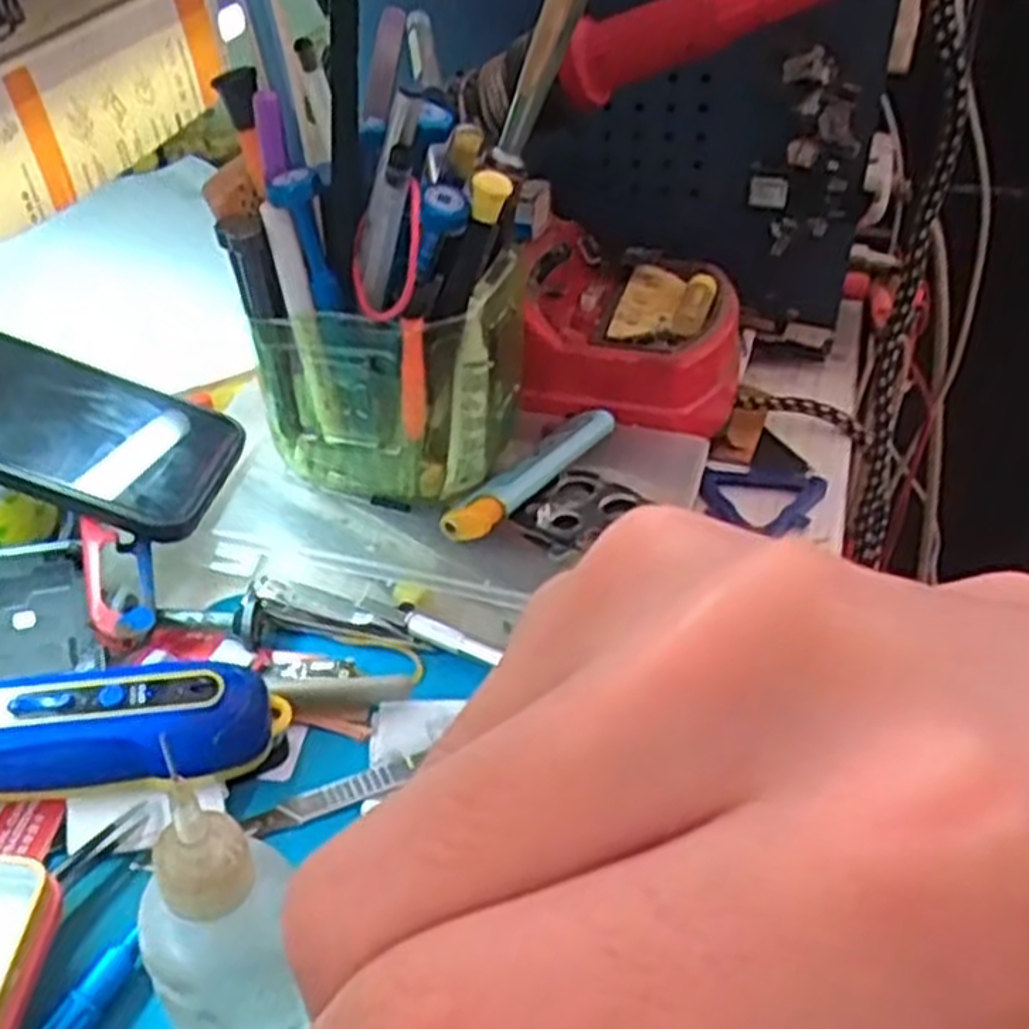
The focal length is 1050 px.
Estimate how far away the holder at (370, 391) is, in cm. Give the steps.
Opposite edges: (258, 375), (520, 375)
True size ≈ 9.6 cm
Apparent size = 520 - 258 = 262 px
Depth = focal length × true size / apparent size = 1050 × 9.6 / 262 = 38.5 cm
